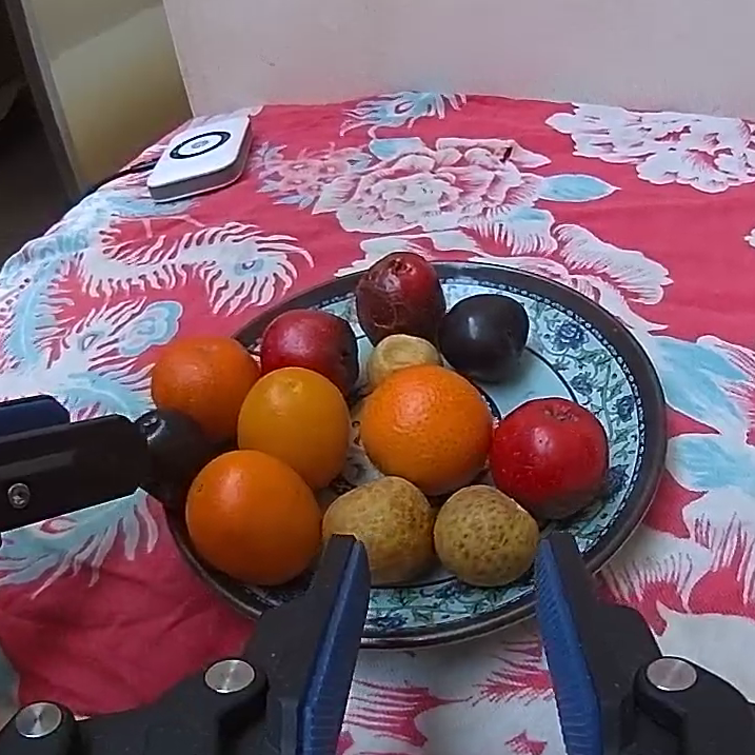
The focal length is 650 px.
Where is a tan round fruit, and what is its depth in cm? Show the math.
Pixel: (485, 536)
Endpoints: (460, 577), (510, 498)
Apparent span = √((510 - 460)² + (577 - 498)²) = 93 px
True span ≈ 2.2 cm
Distance from the camera = focal length × true span / apparent span = 650 × 2.2 / 93 = 15.4 cm
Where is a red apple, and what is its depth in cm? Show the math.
Pixel: (550, 445)
Endpoints: (548, 398), (548, 518)
Apparent span = 518 - 398 = 120 px
True span ≈ 2.9 cm
Distance from the camera = focal length × true span / apparent span = 650 × 2.9 / 120 = 15.7 cm
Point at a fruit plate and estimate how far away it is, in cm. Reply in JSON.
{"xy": [579, 356], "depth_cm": 20.6}
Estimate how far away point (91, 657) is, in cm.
14.6
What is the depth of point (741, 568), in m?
0.15
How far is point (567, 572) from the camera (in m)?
0.11
